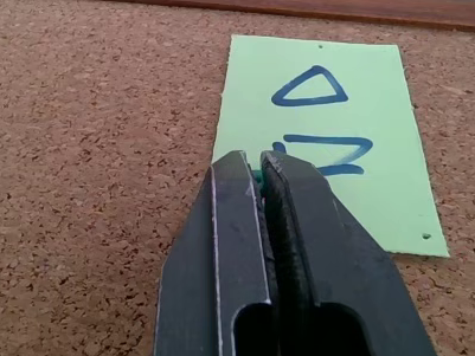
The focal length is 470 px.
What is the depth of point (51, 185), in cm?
12.5
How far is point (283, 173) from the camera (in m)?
0.083
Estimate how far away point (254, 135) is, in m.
0.135
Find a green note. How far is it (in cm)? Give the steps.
Position in the image: (340, 117)
Edge pixels: (217, 138), (422, 151)
Size in the image = √((422 - 217)² + (151 - 138)²) = 205 px
Real size ≈ 5.8 cm
Depth = focal length × real size / size in the image = 470 × 5.8 / 205 = 13.3 cm
